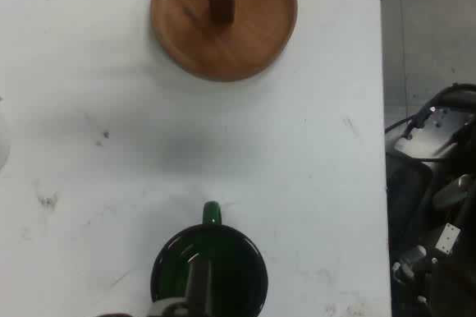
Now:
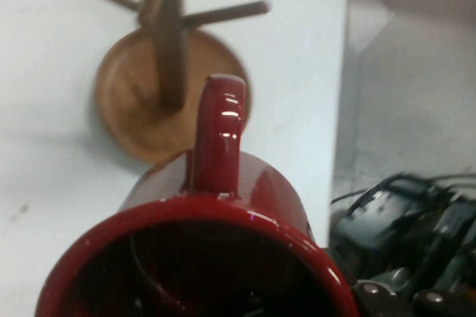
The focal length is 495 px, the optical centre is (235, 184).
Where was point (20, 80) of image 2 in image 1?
[84, 19]
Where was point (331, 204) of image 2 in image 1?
[386, 133]
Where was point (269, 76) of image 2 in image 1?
out of view
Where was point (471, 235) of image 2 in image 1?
out of view
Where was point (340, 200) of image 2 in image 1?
[395, 127]
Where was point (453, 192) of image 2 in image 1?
out of view
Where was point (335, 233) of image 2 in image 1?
[393, 155]
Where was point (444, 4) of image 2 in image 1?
out of view
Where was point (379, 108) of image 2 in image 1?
[425, 30]
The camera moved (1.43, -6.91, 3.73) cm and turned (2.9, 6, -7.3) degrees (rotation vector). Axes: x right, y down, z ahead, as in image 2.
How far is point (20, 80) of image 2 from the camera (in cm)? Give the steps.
In image 1: (84, 19)
Lens distortion: small
With the camera's turn undone = (84, 19) rotated by (-2.9, -6, 7.3) degrees = (50, 20)
Disparity in y = 20 - 80 = -60 px
Pixels from centre = 20 - 184 = -164 px
Depth = (focal length × move down - pixels from centre × move ahead) / disparity = (495 × (-6.91) - (-164) × 3.73) / (-60) = (-3420.45 - (-611.72)) / (-60) = -2808.73 / (-60) = 46.8 cm
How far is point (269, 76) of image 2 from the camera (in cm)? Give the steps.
In image 1: out of view, so can't triangulate
Depth by eye ≈ 50.3 cm
